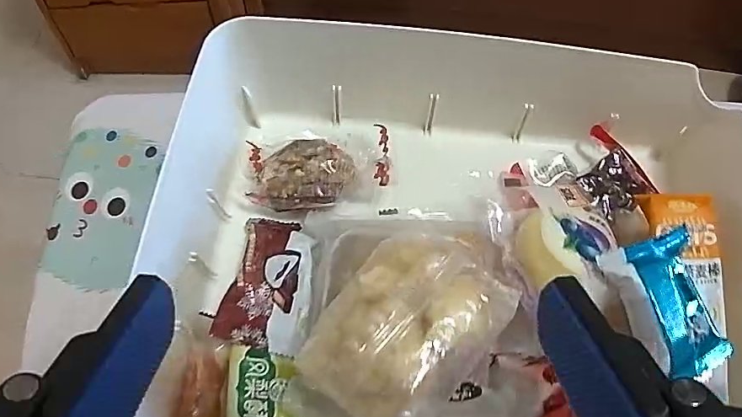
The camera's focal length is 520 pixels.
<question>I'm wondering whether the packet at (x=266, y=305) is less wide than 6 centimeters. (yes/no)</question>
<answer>yes</answer>
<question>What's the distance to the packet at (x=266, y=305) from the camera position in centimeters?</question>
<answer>around 25.6 centimeters</answer>
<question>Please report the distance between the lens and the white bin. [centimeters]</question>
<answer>around 28.0 centimeters</answer>
